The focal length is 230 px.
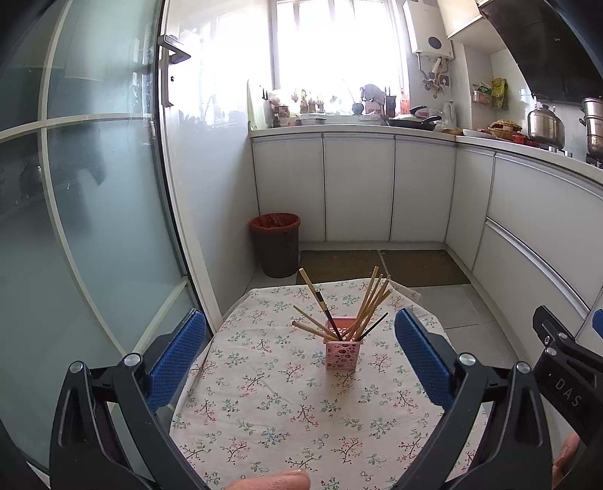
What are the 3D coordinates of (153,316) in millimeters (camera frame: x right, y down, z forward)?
(-290, 137, 375)

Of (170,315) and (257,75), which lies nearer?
(170,315)

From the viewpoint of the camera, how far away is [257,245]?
4.063ft

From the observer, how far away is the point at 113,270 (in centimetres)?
28.2

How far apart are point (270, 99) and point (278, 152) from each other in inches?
26.37

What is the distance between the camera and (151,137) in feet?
1.15

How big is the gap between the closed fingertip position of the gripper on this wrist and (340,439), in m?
0.37

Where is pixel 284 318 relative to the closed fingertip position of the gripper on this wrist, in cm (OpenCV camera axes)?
(-4.7, 16.5, 49.5)

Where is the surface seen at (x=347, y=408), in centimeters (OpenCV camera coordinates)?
(9.1, 32.0, 37.3)

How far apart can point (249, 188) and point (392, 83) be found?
57.75 inches

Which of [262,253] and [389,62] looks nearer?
[262,253]

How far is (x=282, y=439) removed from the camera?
1.046 feet

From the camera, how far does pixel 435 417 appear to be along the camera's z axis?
309 mm

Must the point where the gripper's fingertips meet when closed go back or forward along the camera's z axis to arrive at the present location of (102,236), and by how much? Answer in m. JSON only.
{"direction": "forward", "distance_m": 0.128}

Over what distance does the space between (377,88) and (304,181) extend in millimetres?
874

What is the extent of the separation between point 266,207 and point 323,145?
0.50m

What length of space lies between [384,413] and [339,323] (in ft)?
0.74

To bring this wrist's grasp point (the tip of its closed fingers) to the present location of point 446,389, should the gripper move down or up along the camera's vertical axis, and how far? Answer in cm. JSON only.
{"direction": "down", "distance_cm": 1.7}

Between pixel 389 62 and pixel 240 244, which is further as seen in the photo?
pixel 389 62

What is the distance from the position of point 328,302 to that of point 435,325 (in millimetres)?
325

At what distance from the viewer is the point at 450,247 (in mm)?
1318

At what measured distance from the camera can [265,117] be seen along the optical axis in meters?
1.40

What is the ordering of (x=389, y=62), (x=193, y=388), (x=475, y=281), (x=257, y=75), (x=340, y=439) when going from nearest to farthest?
(x=340, y=439), (x=193, y=388), (x=475, y=281), (x=257, y=75), (x=389, y=62)

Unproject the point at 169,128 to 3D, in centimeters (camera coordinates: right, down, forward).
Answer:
(-27.5, -24.8, 38.3)

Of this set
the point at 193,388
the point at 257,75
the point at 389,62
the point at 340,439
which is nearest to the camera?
the point at 340,439

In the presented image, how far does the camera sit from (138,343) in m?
0.32

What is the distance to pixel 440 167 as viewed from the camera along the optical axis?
1143mm
